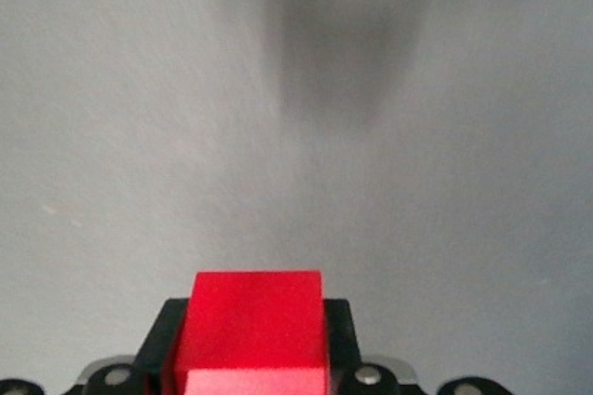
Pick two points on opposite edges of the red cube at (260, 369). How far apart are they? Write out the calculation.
Physical size ≈ 3.4 cm
Opposite edges: (175, 369), (329, 369)
Apparent size = 329 - 175 = 154 px
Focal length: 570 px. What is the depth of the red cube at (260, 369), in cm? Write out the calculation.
Distance from the camera = focal length × physical size / apparent size = 570 × 3.4 / 154 = 12.6 cm
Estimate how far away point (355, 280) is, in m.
0.257
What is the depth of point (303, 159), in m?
0.227
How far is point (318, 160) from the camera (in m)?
0.227
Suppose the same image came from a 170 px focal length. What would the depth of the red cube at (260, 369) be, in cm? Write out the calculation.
Distance from the camera = focal length × physical size / apparent size = 170 × 3.4 / 154 = 3.8 cm
